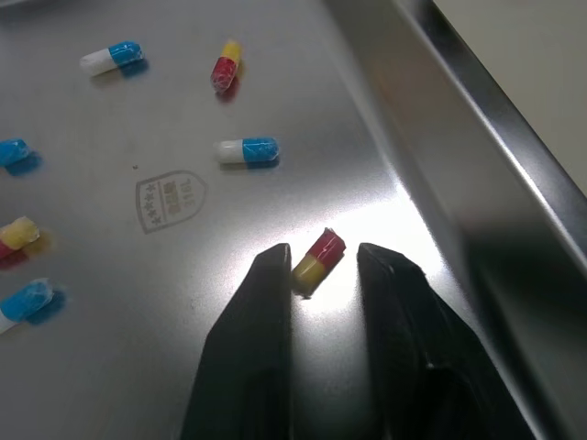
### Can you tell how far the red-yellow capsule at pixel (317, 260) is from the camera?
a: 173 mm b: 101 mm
b: 101 mm

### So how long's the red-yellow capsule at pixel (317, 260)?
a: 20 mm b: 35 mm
a: 20 mm

